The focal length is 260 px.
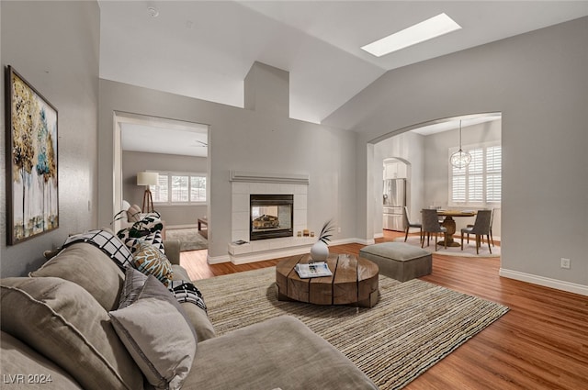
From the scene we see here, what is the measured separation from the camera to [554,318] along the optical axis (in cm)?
247

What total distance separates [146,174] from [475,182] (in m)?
9.51

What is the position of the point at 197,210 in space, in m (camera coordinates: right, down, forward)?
(-3.52, 0.57, 9.55)

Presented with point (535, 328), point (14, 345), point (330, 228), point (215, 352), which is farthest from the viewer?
point (330, 228)

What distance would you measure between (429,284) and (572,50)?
3.32 m

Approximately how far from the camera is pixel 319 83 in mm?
5262

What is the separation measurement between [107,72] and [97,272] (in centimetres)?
466

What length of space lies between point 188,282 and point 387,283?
2.39 meters

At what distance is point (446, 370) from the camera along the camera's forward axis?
5.71 feet

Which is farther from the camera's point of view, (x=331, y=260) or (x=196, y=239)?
(x=196, y=239)

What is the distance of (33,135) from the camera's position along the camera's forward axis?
4.82 feet

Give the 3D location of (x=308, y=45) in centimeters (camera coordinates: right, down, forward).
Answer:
(23, -245, 426)

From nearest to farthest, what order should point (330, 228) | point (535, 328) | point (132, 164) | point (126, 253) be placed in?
point (126, 253)
point (535, 328)
point (330, 228)
point (132, 164)

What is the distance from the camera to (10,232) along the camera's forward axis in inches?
48.6

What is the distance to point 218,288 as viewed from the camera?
316cm

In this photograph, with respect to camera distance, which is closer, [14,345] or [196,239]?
[14,345]

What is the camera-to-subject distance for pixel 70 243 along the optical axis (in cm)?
152

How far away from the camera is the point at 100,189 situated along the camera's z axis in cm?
352

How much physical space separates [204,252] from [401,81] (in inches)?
197

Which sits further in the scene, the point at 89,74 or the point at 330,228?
the point at 330,228

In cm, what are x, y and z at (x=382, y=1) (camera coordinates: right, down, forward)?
(109, -238, 320)

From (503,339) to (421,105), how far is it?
393 centimetres

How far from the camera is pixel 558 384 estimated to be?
5.34 ft
